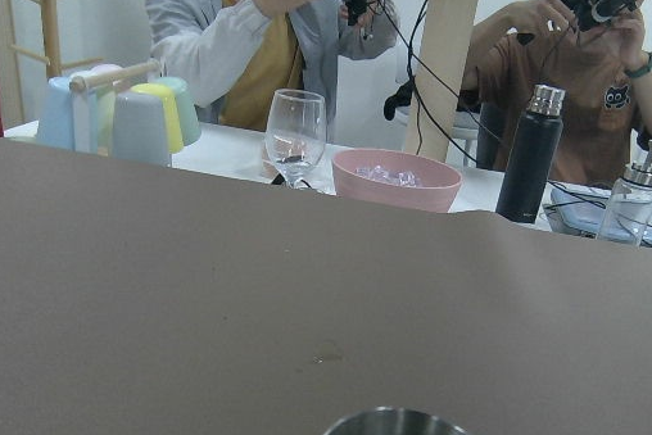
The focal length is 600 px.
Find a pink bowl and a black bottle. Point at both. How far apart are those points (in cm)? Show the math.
Pink bowl: pixel (439, 199), depth ≈ 82.6 cm
Black bottle: pixel (537, 136), depth ≈ 95.1 cm
Offset across the image ≈ 21.0 cm
Depth offset = 95.1 - 82.6 = 12.5 cm
Straight-line distance = √(offset across the image² + depth offset²) = √(21.0² + 12.5²) = 24.4 cm
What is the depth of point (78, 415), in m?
0.315
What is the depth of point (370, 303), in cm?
47.4
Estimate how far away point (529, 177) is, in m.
0.982
